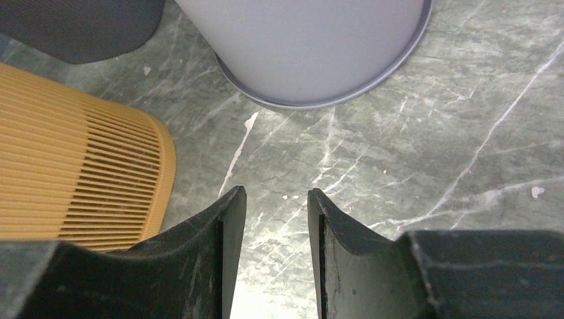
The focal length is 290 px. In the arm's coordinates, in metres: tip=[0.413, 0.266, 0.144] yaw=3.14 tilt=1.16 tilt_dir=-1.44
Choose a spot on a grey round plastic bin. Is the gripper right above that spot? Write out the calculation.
Grey round plastic bin: at (308, 51)
Going straight down, the gripper lands at: (323, 213)
Error right in the picture: about 0.006 m (measured in the arm's xy plane; from this camera angle, the point appears left of the landing spot)
Error up in the picture: about 0.121 m
Picture right, in the arm's axes = (cos(yaw), sin(yaw)) = (cos(3.14), sin(3.14)) = (-1.000, 0.002)
Picture up, in the arm's axes = (-sin(yaw), cos(yaw)) = (-0.002, -1.000)
Move = error right * picture right + error up * picture up = 0.006 * (-1.000, 0.002) + 0.121 * (-0.002, -1.000) = (-0.006, -0.121) m
Target = tip + move = (0.413, 0.266) + (-0.006, -0.121) = (0.407, 0.145) m
Distance to move = sqrt((-0.006)^2 + (-0.121)^2) = 0.121 m
Lined up (within 0.02 m)? 0.121 >= 0.02, so no
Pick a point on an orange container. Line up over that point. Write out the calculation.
Orange container: at (88, 156)
Going straight down, the gripper lands at: (323, 213)
Error right in the picture: about -0.180 m
Error up in the picture: about 0.044 m
Picture right, in the arm's axes = (cos(yaw), sin(yaw)) = (cos(3.14), sin(3.14)) = (-1.000, 0.002)
Picture up, in the arm's axes = (-sin(yaw), cos(yaw)) = (-0.002, -1.000)
Move = error right * picture right + error up * picture up = -0.180 * (-1.000, 0.002) + 0.044 * (-0.002, -1.000) = (0.180, -0.044) m
Target = tip + move = (0.413, 0.266) + (0.180, -0.044) = (0.593, 0.222) m
Distance to move = sqrt(0.180^2 + (-0.044)^2) = 0.185 m
Lined up before moving (within 0.02 m)? 0.185 >= 0.02, so no
